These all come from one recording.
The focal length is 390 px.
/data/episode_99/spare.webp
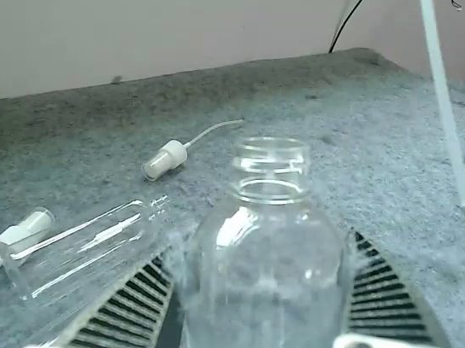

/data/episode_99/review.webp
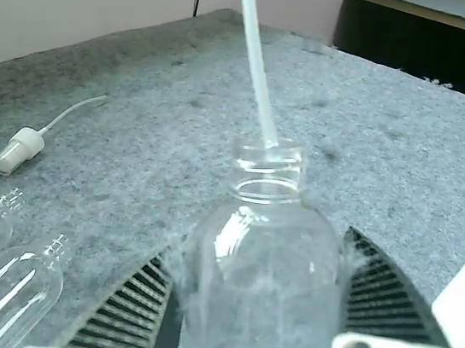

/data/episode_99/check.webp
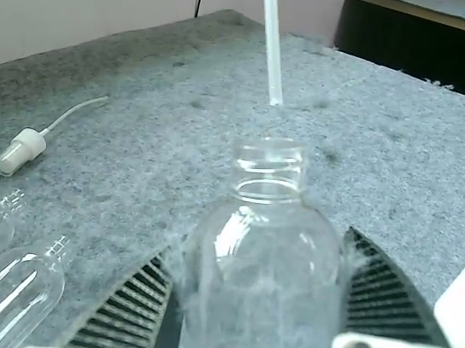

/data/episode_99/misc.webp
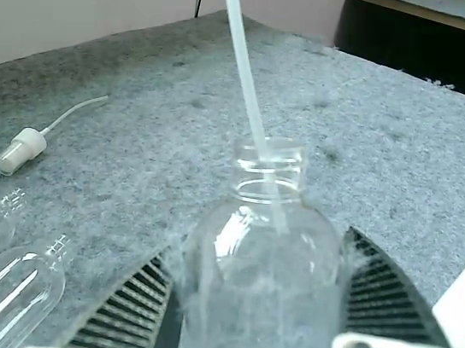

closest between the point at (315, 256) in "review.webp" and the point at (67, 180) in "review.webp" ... the point at (315, 256) in "review.webp"
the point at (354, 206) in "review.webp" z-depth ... 0.32 metres
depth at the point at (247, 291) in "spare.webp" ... 0.11 metres
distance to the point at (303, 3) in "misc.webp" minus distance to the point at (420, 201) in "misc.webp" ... 0.58 metres
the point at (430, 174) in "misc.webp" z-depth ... 0.37 metres
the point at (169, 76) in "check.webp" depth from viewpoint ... 0.48 metres
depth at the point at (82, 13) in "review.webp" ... 0.50 metres
